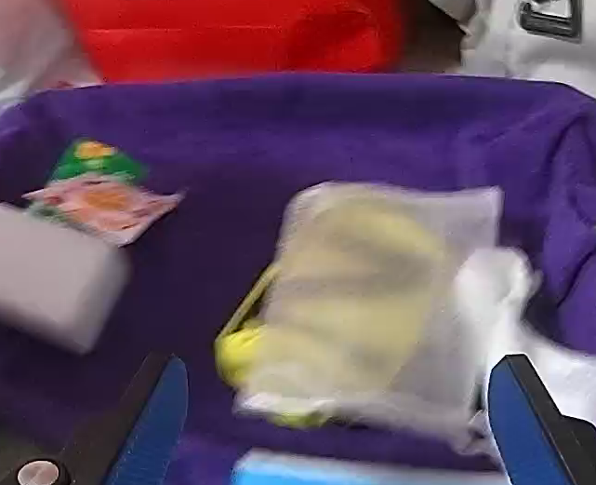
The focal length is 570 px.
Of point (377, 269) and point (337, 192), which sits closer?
point (377, 269)

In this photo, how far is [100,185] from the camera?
30.2 centimetres

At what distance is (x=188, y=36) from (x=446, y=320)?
0.821 ft

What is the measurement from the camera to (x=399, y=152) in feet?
0.964

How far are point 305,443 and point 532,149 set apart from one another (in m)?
0.166

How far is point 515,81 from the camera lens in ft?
0.884

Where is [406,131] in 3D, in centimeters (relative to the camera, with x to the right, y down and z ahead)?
(5.7, -5.8, 29.5)

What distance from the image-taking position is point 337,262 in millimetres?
216

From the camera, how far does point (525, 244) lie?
232 millimetres

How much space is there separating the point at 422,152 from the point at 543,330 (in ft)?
0.406

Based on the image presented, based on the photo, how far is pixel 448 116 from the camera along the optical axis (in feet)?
0.936

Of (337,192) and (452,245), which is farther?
(337,192)

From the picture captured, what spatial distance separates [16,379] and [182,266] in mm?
101

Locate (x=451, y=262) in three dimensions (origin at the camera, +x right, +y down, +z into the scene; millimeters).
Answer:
(56, 7, 205)

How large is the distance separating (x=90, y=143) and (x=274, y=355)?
0.692 ft

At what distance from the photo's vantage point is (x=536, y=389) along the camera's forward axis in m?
0.096

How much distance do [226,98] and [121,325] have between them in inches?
5.56

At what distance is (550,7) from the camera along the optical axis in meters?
0.247

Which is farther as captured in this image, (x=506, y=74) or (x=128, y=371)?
(x=506, y=74)

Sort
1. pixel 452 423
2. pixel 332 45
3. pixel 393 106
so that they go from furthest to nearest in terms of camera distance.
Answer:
pixel 332 45
pixel 393 106
pixel 452 423

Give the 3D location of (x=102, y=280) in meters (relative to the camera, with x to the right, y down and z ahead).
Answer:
(-0.089, 0.018, 0.250)

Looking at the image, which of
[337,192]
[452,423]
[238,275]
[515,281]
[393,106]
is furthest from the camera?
[393,106]

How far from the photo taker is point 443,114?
0.286 metres
